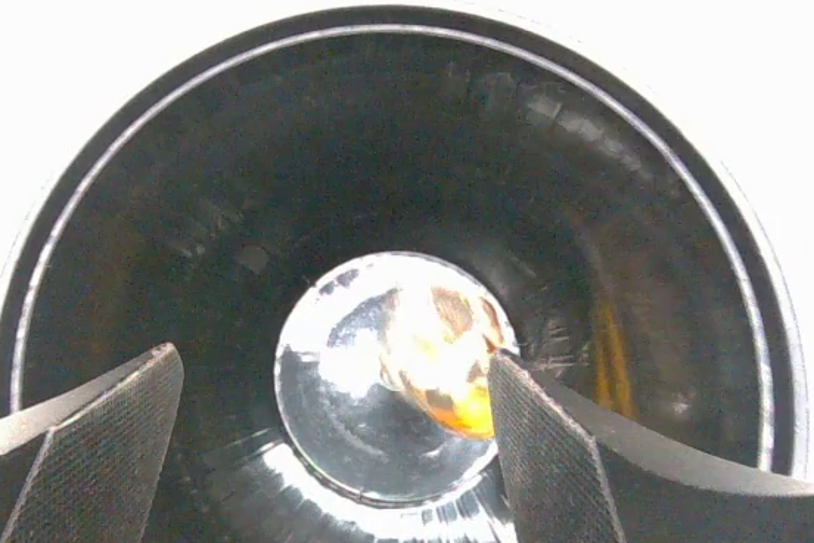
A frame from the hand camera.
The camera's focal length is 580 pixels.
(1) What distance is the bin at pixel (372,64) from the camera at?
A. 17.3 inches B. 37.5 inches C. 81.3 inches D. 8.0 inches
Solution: D
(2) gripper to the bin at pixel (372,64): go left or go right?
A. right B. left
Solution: A
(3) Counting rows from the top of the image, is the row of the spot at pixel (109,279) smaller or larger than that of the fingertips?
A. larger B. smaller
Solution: B
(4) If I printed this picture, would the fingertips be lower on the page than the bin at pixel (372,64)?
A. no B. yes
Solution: B
